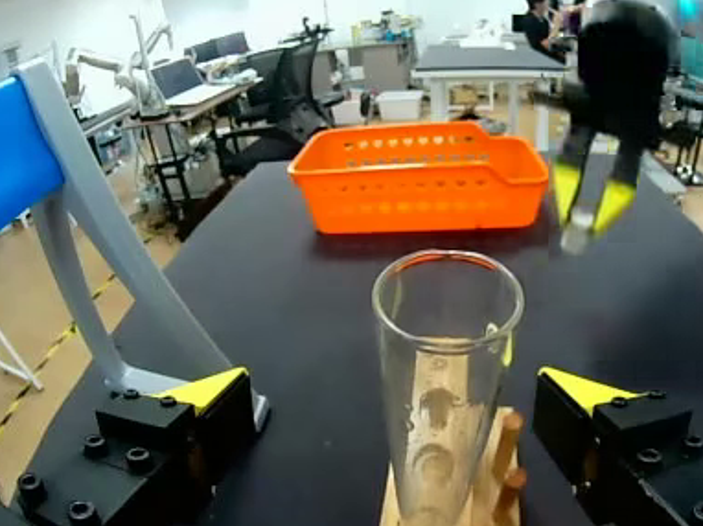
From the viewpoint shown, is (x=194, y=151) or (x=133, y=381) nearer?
(x=133, y=381)

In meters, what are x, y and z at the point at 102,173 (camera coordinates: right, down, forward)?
(-0.136, -0.044, 0.176)

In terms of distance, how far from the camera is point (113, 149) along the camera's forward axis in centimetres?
407.7

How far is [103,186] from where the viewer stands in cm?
17.7

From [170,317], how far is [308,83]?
6.037 feet

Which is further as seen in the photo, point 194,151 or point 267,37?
point 267,37

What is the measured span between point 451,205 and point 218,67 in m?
5.22

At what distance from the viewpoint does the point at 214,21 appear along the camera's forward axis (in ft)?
15.58

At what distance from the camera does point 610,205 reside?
0.676 feet

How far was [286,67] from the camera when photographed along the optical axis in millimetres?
1624

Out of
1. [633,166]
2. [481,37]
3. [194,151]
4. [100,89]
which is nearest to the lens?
[633,166]

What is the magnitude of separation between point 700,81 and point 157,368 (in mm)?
2740

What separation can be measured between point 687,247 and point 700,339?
0.524ft

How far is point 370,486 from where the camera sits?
21.9 centimetres

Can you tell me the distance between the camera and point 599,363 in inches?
10.04

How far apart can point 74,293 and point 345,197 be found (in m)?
0.29

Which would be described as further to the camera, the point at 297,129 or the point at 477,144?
the point at 297,129

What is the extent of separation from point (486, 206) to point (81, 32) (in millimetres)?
5671

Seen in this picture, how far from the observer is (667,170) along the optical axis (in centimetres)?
191.4

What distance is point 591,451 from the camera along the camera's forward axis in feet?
0.22

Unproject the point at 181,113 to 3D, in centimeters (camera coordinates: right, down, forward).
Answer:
(-85.1, -71.1, 168.7)

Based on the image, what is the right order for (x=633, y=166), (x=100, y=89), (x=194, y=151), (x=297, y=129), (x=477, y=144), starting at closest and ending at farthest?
(x=633, y=166), (x=477, y=144), (x=297, y=129), (x=194, y=151), (x=100, y=89)

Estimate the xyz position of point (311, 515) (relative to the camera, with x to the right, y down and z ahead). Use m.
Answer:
(-0.028, 0.158, 0.207)
